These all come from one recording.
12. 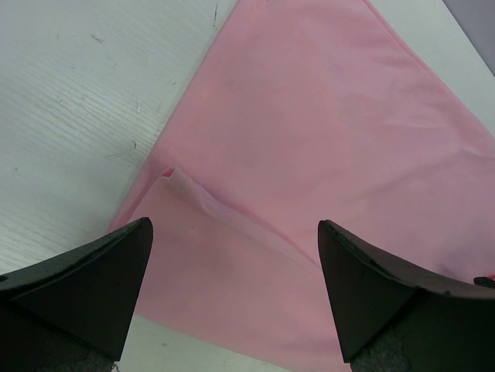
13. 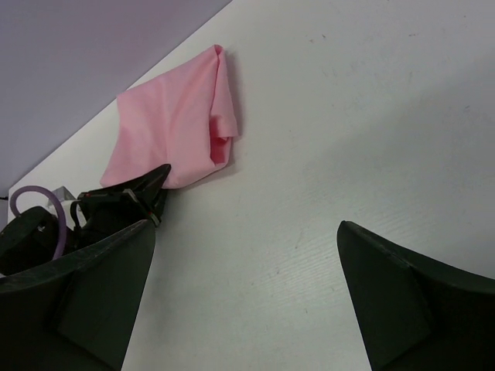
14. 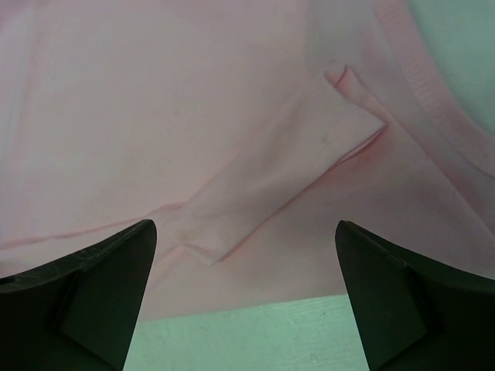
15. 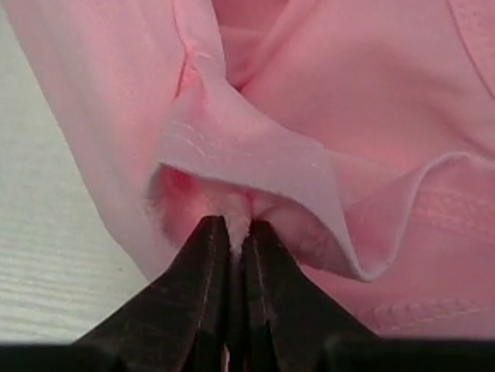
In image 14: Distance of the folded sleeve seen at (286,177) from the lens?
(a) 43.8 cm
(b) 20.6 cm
b
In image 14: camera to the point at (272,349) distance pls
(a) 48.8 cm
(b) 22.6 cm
b
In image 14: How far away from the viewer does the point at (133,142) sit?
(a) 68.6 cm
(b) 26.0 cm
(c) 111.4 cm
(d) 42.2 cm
b
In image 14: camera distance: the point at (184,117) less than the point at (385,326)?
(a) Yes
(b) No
b
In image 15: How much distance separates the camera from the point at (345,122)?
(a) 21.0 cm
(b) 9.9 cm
a
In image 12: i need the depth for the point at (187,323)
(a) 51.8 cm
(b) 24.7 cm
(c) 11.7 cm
b
